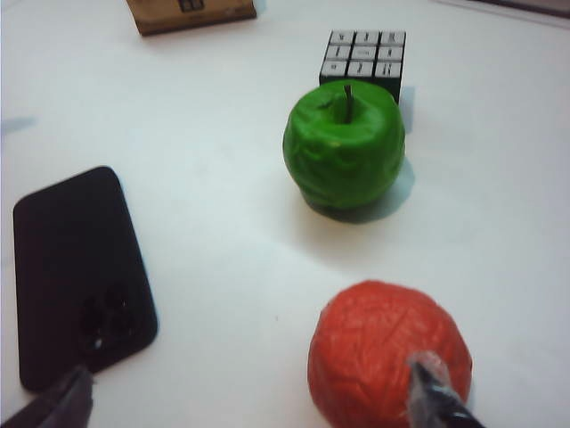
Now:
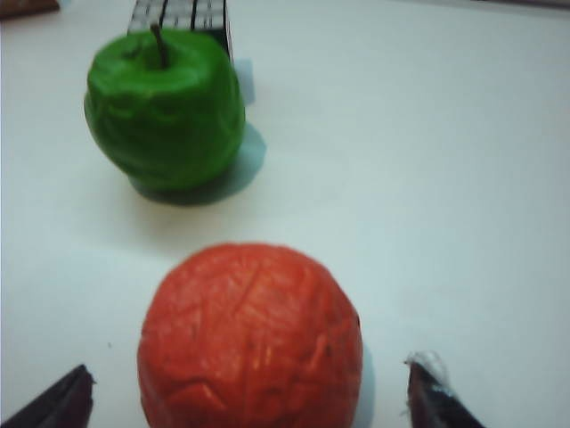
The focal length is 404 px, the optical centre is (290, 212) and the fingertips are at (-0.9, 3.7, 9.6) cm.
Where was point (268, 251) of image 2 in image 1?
[412, 301]
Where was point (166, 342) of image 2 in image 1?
[336, 348]
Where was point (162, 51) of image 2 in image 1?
[349, 106]
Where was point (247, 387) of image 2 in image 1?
[385, 395]
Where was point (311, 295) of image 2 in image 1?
[440, 343]
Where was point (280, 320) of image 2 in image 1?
[414, 356]
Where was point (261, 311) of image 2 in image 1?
[402, 346]
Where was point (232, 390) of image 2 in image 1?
[375, 394]
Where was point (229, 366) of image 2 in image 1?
[375, 378]
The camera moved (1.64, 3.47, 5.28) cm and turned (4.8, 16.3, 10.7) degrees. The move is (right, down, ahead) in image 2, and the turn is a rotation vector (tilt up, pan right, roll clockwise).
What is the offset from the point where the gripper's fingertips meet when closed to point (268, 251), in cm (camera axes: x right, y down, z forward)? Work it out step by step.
Same point in image 1: (412, 301)
Lens distortion: small
With the camera's turn undone = (412, 301) rotated by (-4.8, -16.3, -10.7) degrees = (312, 319)
Disparity in y = 319 − 251 = 68 px
Pixels from centre = 319 − 212 = 107 px
Depth = (focal length × move down − pixels from centre × move ahead) / disparity = (404 × 3.47 − 107 × 5.28) / 68 = (1401.88 − 564.96) / 68 = 836.92 / 68 = 12.3 cm
Right of the camera = (x − centre x) × depth / focal length = (268 − 290) × 12.3 / 404 = -0.7 cm
Down from the camera = (y − centre y) × depth / focal length = (251 − 212) × 12.3 / 404 = 1.2 cm
Offset = (right, down, depth) − fingertips = (-0.7, 1.2, 12.3) − (-0.9, 3.7, 9.6) = (0.2, -2.5, 2.7) cm
Between the fingers? no
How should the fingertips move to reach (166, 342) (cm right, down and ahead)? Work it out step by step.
Same point in image 1: (336, 348)
Lens distortion: small
With the camera's turn undone = (336, 348) rotated by (-4.8, -16.3, -10.7) degrees = (249, 386)
Disparity in x = 249 − 166 = 83 px
Pixels from centre = 249 − 290 = -41 px
Depth = (focal length × move right − pixels from centre × move ahead) / disparity = (404 × 1.64 − (-41) × 5.28) / 83 = (662.56 − (-216.48)) / 83 = 879.04 / 83 = 10.6 cm
Right of the camera = (x − centre x) × depth / focal length = (166 − 290) × 10.6 / 404 = -3.3 cm
Down from the camera = (y − centre y) × depth / focal length = (342 − 212) × 10.6 / 404 = 3.4 cm
Offset = (right, down, depth) − fingertips = (-3.3, 3.4, 10.6) − (-0.9, 3.7, 9.6) = (-2.4, -0.3, 1.0) cm
Between the fingers? maybe
